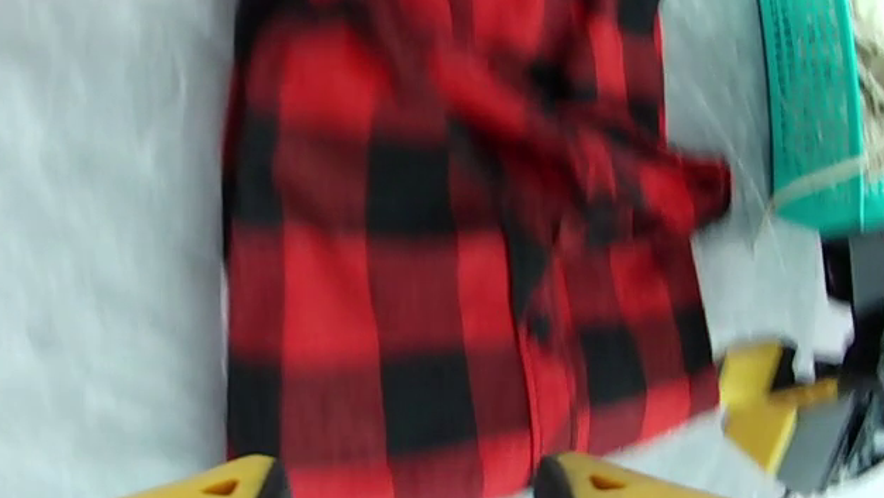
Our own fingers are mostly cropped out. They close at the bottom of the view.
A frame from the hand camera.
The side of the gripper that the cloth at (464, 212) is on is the right.
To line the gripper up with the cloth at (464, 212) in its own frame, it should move 18 millimeters to the right and 31 millimeters down.
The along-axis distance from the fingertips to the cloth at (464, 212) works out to 144 millimeters.
